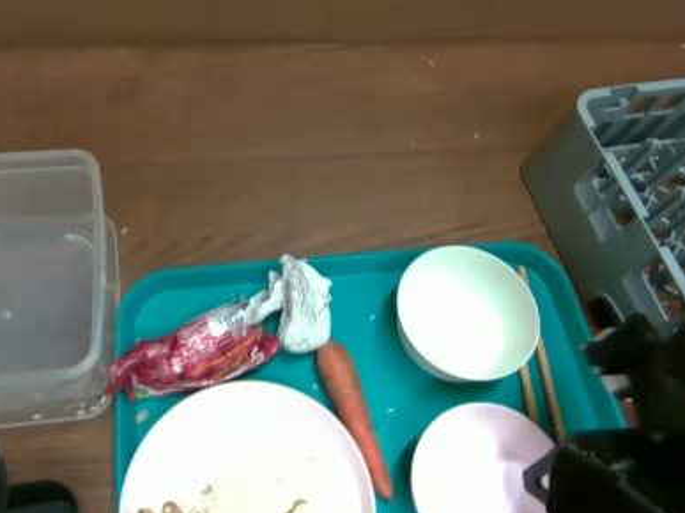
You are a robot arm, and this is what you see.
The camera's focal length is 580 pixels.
If this photo were rotated a quarter turn counterclockwise, would the carrot end up above or below the red wrapper?
above
If the picture were mirrored vertically, on which side of the red wrapper would the carrot show up, left or right?
right
